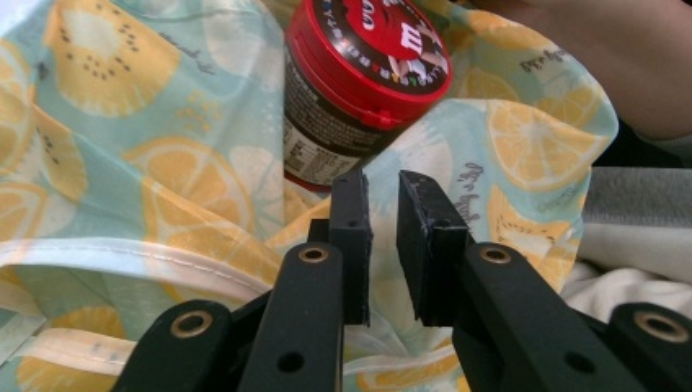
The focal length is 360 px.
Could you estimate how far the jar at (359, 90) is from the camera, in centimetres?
Somewhere near 12.0 cm.

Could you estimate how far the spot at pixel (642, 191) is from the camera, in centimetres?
The camera is 28.8 cm from the spot at pixel (642, 191).

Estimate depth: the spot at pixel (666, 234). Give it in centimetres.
27.8 cm.

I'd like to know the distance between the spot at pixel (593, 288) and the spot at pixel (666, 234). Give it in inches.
Straight line: 2.9 in.

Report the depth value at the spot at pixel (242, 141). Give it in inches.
I'd say 5.0 in.

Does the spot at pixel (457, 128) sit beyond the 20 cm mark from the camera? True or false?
False.

